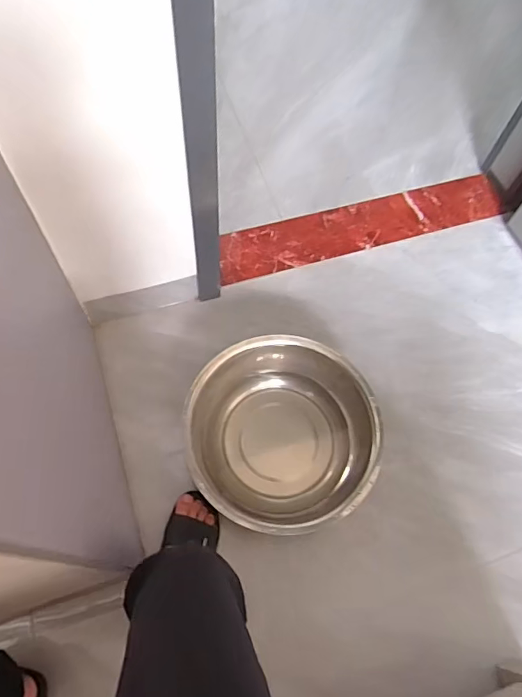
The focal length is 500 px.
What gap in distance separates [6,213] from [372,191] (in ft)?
3.027

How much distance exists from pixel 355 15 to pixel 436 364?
3.806 ft

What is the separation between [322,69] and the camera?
1.507 meters

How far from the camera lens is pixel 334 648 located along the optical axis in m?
0.994

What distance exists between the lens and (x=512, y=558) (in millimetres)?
1005

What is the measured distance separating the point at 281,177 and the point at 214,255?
0.404m

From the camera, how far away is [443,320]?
1192 millimetres

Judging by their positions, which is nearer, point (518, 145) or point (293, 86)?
point (518, 145)

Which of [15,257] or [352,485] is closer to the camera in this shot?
[15,257]

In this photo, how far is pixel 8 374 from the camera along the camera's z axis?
783 millimetres

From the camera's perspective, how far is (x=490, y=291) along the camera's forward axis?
1198 millimetres

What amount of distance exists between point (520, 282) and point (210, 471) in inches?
33.37

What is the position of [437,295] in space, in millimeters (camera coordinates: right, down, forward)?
(428, -129, 1218)

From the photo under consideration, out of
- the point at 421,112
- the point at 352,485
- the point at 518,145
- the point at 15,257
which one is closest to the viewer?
the point at 15,257

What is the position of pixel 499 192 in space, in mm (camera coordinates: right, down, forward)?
(620, -406, 1312)

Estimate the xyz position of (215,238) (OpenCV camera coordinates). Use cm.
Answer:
(-9.2, -22.0, 101.2)

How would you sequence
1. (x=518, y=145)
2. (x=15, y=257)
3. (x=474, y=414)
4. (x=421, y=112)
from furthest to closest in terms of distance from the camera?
1. (x=421, y=112)
2. (x=518, y=145)
3. (x=474, y=414)
4. (x=15, y=257)

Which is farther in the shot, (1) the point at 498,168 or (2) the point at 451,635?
(1) the point at 498,168

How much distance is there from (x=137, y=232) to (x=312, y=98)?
811 mm

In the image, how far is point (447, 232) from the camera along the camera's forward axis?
128.1 cm

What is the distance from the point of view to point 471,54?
1.623 m

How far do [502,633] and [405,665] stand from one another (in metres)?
0.190

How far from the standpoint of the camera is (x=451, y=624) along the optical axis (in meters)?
0.957
